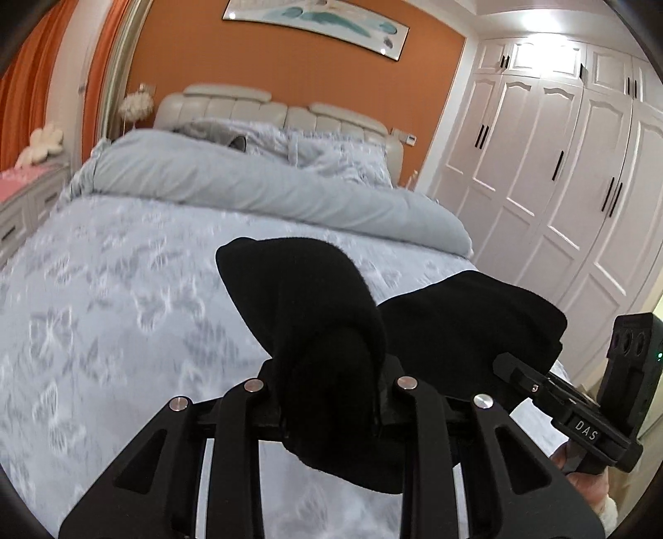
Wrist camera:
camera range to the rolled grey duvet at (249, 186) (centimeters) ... 83
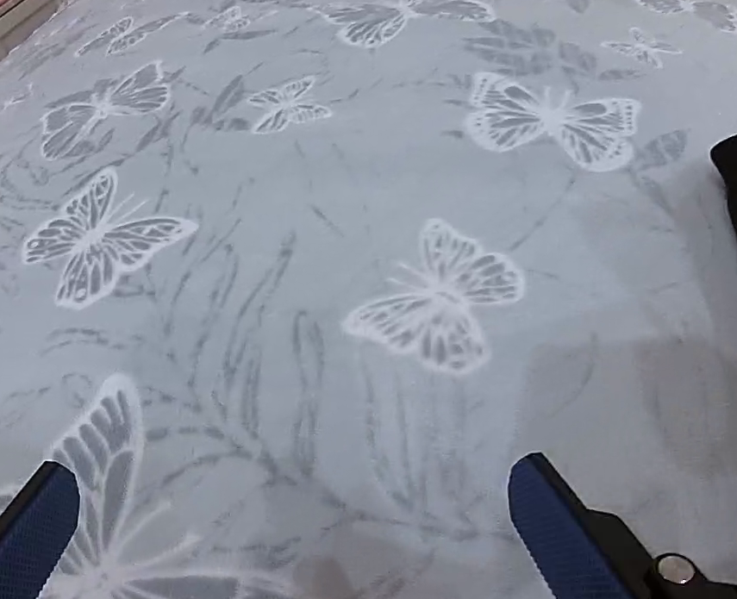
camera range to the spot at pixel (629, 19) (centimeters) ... 38
